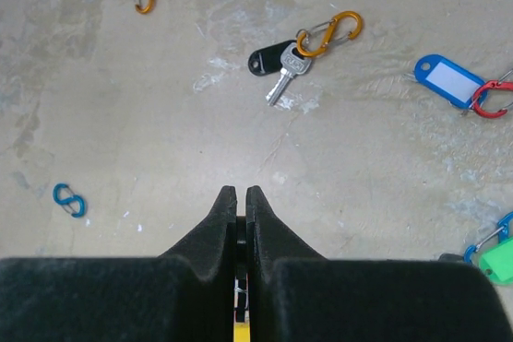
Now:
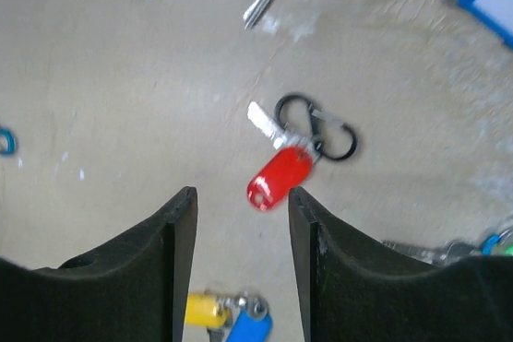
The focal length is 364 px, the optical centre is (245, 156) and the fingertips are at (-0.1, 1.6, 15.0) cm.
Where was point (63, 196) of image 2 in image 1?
[123, 248]
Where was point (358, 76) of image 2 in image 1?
[353, 134]
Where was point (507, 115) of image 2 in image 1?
[464, 154]
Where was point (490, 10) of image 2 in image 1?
[438, 83]
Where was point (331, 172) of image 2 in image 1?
[340, 209]
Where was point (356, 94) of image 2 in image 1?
[353, 147]
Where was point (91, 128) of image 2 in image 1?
[149, 189]
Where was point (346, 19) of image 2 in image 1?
[340, 95]
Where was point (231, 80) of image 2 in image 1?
[259, 144]
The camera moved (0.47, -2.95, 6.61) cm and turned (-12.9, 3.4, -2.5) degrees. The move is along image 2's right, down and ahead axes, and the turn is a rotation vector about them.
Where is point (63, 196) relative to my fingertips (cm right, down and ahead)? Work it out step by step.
In image 1: (123, 248)
Lens distortion: small
Without the rotation = (123, 248) rotated by (12.9, -3.4, 2.5) degrees = (100, 159)
Parallax in x = 100 − 63 = 37 px
Pixels from centre = 100 − 245 = -145 px
Depth = (focal length × move right − pixels from centre × move ahead) / parallax = (364 × 0.47 − (-145) × 6.61) / 37 = (171.08 − (-958.45)) / 37 = 1129.53 / 37 = 30.5 cm
Right of the camera ≈ -15.4 cm
Down from the camera ≈ 3.5 cm
From the fingertips = (right, down, depth) − fingertips = (-15.4, 3.5, 30.5) − (-0.1, 1.6, 15.0) = (-15.3, 1.9, 15.5) cm
Would closing now pinch that exact spot? no
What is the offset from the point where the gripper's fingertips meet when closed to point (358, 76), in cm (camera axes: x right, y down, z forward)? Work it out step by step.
In image 1: (353, 134)
Lens distortion: small
Without the rotation = (353, 134) rotated by (12.9, -3.4, 2.5) degrees = (336, 55)
Parallax in x = 336 − 358 = -22 px
Pixels from centre = 336 − 245 = 91 px
Depth = (focal length × move right − pixels from centre × move ahead) / parallax = (364 × 0.47 − 91 × 6.61) / (-22) = (171.08 − 601.51) / (-22) = -430.43 / (-22) = 19.6 cm
Right of the camera = (x − centre x) × depth / focal length = (358 − 245) × 19.6 / 364 = 6.1 cm
Down from the camera = (y − centre y) × depth / focal length = (76 − 156) × 19.6 / 364 = -4.3 cm
From the fingertips = (right, down, depth) − fingertips = (6.1, -4.3, 19.6) − (-0.1, 1.6, 15.0) = (6.2, -5.9, 4.6) cm
Would closing now pinch that exact spot? no
